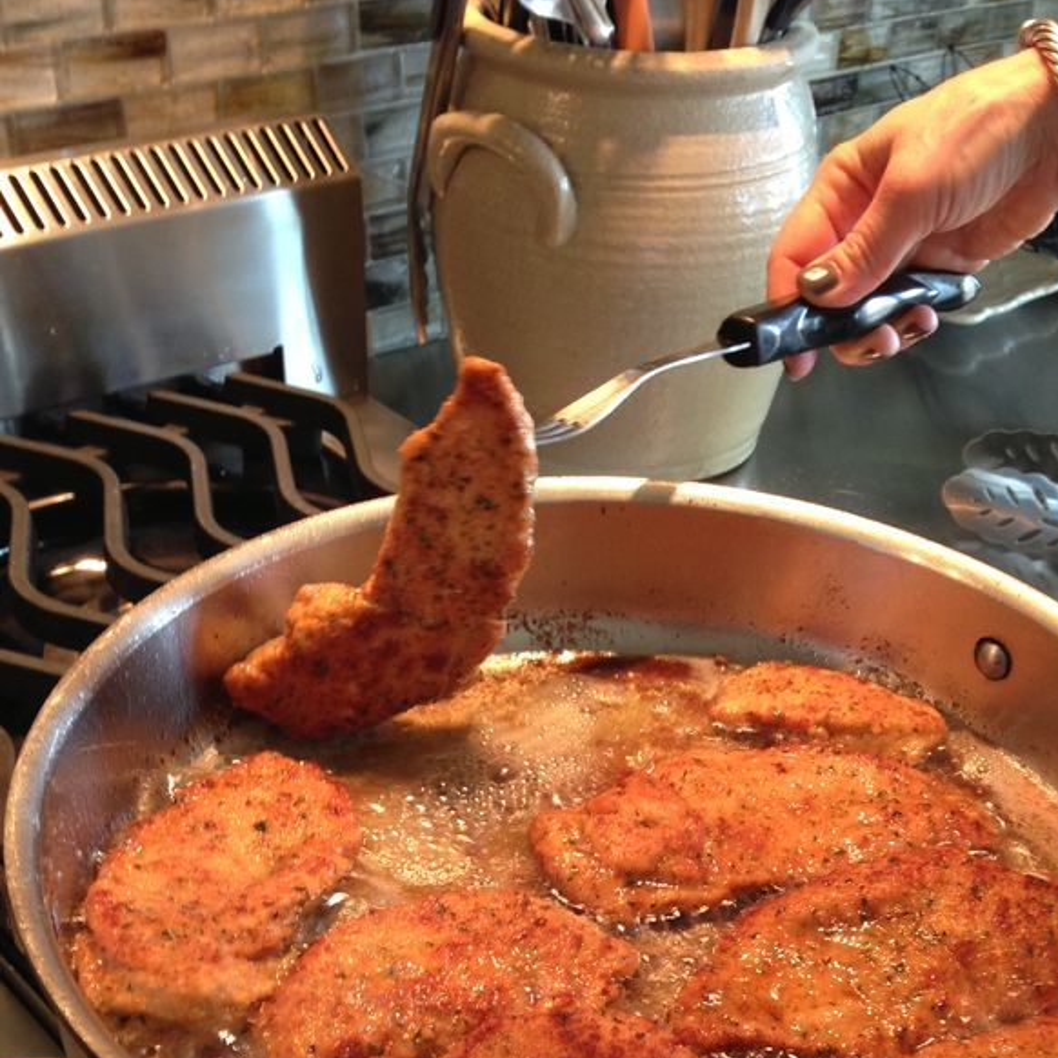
Give me the range from the camera to the crock handle near (515, 155).
A: 110.9 in B: 32.5 in C: 205.0 in D: 60.0 in
-> B
